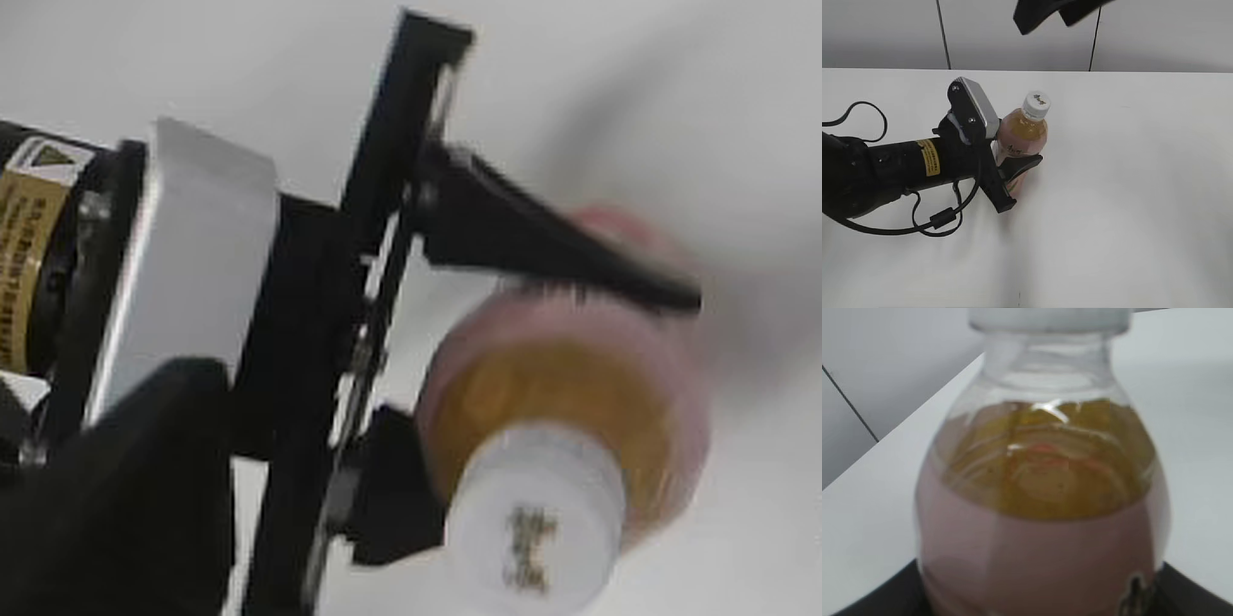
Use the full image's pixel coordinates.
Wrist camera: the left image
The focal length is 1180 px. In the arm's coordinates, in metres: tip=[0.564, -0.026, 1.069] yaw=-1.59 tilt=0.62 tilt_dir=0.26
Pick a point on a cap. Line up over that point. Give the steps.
Cap: at (536, 525)
Spot straight below the gripper: (652, 416)
Gap right in the image ≈ -0.018 m
Gap up in the image ≈ -0.018 m
Image right, in the arm's axes = (cos(yaw), sin(yaw)) = (cos(-1.59), sin(-1.59)) = (-0.019, -1.000)
Image up, in the arm's axes = (-sin(yaw), cos(yaw)) = (1.000, -0.019)
Move = gap right × image right + gap up × image up = -0.018 × (-0.019, -1.000) + (-0.018) × (1.000, -0.019) = (-0.018, 0.018) m
Goal = tip + move = (0.564, -0.026) + (-0.018, 0.018) = (0.546, -0.008) m
Distance to move = √((-0.018)² + 0.018²) = 0.025 m
Already lined up (within 0.02 m)? 0.025 ≥ 0.02, so no
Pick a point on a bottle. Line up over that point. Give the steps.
Bottle: at (581, 382)
Spot straight below the gripper: (652, 416)
Gap right in the image ≈ -0.015 m
Gap up in the image ≈ 0.008 m
Image right, in the arm's axes = (cos(yaw), sin(yaw)) = (cos(-1.59), sin(-1.59)) = (-0.019, -1.000)
Image up, in the arm's axes = (-sin(yaw), cos(yaw)) = (1.000, -0.019)
Move = gap right × image right + gap up × image up = -0.015 × (-0.019, -1.000) + 0.008 × (1.000, -0.019) = (0.008, 0.015) m
Goal = tip + move = (0.564, -0.026) + (0.008, 0.015) = (0.572, -0.011) m
Distance to move = √(0.008² + 0.015²) = 0.017 m
Already lined up (within 0.02 m)? 0.017 < 0.02, so yes
